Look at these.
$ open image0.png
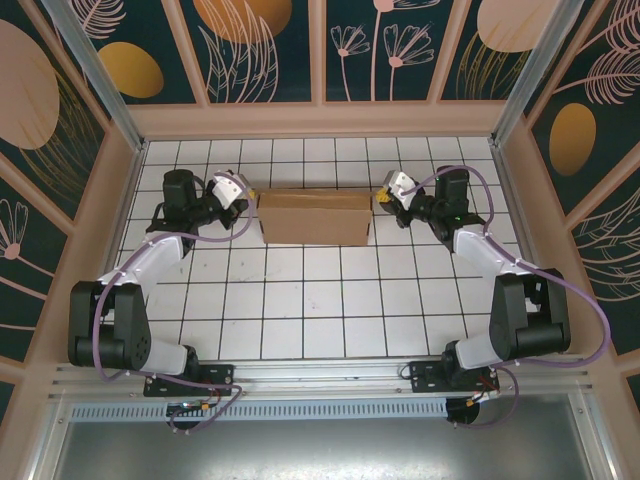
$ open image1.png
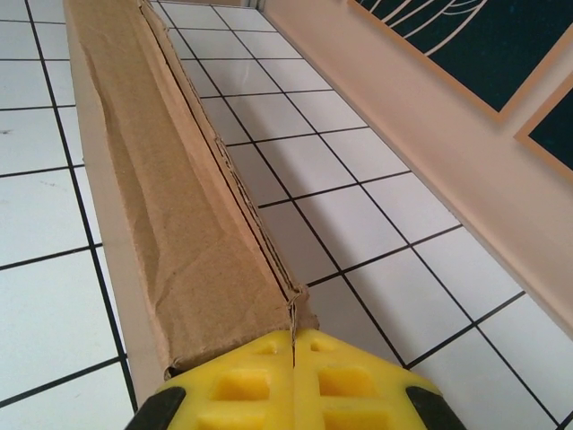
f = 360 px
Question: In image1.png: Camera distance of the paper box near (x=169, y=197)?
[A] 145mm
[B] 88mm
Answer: [A] 145mm

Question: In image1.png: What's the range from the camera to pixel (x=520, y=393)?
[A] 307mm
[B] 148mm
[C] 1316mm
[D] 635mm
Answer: [A] 307mm

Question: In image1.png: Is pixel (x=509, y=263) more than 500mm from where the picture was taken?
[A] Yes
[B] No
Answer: [B] No

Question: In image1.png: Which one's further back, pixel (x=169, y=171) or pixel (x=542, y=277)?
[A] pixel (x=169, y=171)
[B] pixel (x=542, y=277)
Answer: [B] pixel (x=542, y=277)

